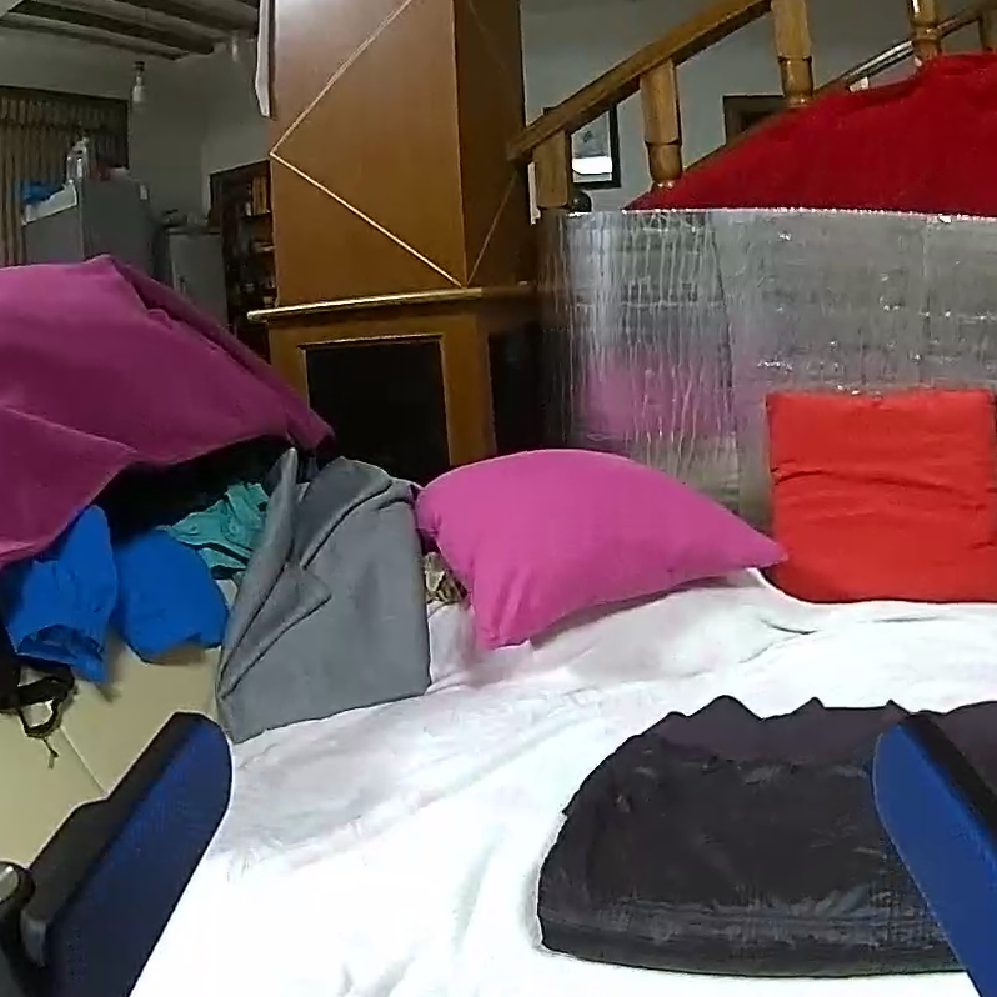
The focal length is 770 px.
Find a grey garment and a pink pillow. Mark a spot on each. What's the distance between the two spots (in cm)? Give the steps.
Grey garment: pixel (329, 626), depth ≈ 88.4 cm
Pink pillow: pixel (544, 536), depth ≈ 87.2 cm
Difference in the image plane ≈ 27.9 cm
Depth difference = 88.4 − 87.2 = 1.2 cm
Straight-line distance = √(difference in the image plane² + depth difference²) = √(27.9² + 1.2²) = 27.9 cm
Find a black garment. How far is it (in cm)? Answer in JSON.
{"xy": [724, 846], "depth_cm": 50.9}
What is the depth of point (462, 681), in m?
0.91
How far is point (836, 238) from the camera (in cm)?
115.9
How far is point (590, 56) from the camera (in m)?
4.07
